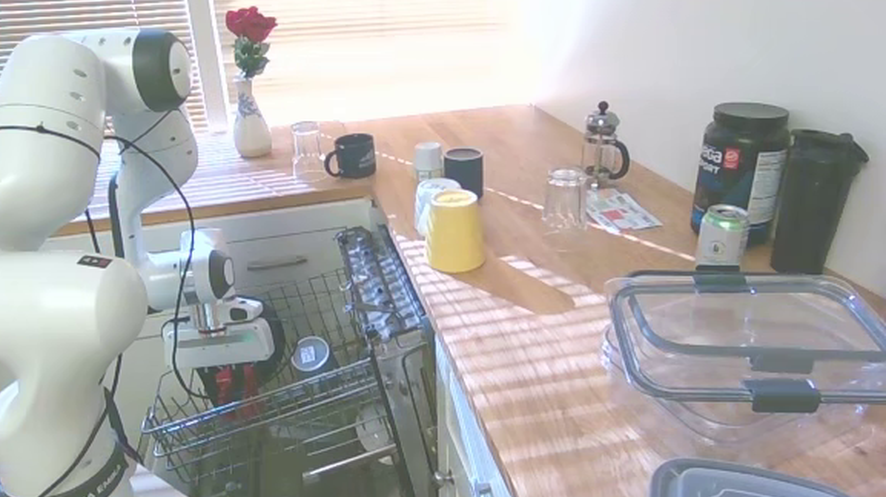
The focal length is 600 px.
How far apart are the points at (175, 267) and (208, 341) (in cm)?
19.5
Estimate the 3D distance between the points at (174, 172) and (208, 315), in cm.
31.7
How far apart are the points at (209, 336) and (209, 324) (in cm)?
4.1
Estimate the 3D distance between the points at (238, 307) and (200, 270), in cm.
12.9
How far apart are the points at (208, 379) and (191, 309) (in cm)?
14.2
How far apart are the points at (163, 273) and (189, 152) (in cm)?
22.8
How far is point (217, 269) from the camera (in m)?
0.999
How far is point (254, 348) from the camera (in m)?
1.103
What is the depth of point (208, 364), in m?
1.122
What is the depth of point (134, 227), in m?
0.929
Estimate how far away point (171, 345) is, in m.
1.118
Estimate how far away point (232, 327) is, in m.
1.096
